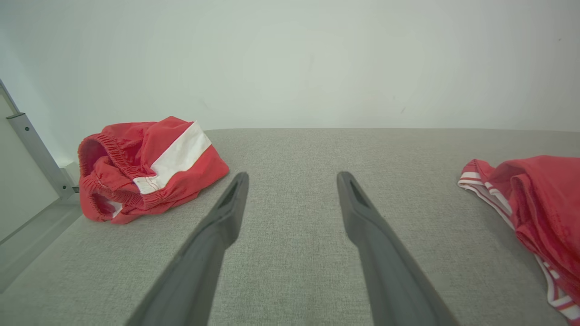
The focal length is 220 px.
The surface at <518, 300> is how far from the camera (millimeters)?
approx. 177 mm
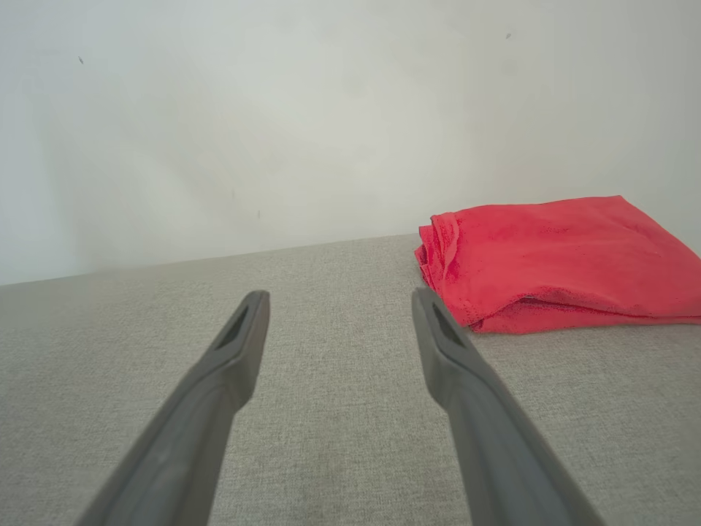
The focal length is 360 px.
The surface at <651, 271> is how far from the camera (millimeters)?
approx. 253 mm
